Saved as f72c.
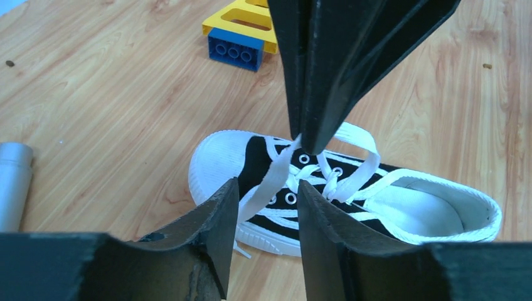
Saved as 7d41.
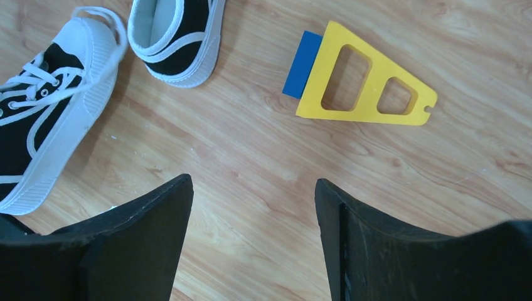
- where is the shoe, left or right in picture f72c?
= right
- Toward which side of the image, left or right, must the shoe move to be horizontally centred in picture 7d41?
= right
